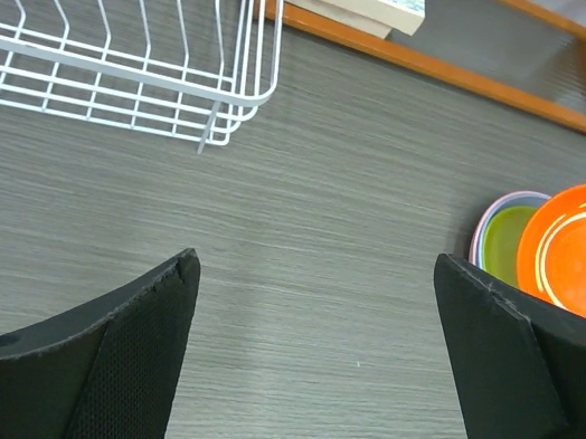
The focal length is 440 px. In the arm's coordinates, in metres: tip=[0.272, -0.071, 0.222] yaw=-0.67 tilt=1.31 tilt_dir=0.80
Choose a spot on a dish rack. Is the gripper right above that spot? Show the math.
Dish rack: pixel (122, 34)
Going straight down, the gripper lands at: (220, 338)
Error right in the picture ≈ -0.110 m
Error up in the picture ≈ 0.247 m
Picture right, in the arm's axes = (cos(yaw), sin(yaw)) = (cos(-0.67), sin(-0.67)) = (0.784, -0.621)
Picture up, in the arm's axes = (-sin(yaw), cos(yaw)) = (0.621, 0.784)
Move = error right * picture right + error up * picture up = -0.110 * (0.784, -0.621) + 0.247 * (0.621, 0.784) = (0.067, 0.262) m
New position = tip + move = (0.272, -0.071) + (0.067, 0.262) = (0.339, 0.191) m
Distance to move = sqrt(0.067^2 + 0.262^2) = 0.270 m
Lined up (within 0.02 m)? 0.270 >= 0.02, so no
